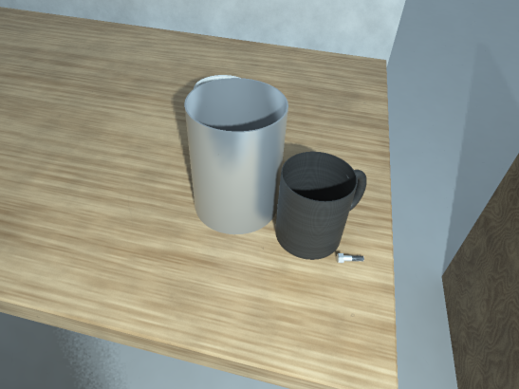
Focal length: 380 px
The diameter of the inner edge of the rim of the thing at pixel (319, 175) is 2.8 inches.
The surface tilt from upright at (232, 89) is 0°.
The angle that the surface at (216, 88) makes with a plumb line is 0°.
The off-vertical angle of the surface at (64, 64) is 90°.
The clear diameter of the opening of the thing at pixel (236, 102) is 3.7 inches.
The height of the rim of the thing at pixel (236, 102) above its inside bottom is 5.2 inches.
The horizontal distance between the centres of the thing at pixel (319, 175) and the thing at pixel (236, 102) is 3.6 inches.
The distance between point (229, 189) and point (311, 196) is 4.3 inches.
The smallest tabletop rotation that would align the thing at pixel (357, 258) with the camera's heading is 88°.
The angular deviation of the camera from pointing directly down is 46°.
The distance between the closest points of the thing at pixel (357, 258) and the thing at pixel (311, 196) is 0.2 inches.
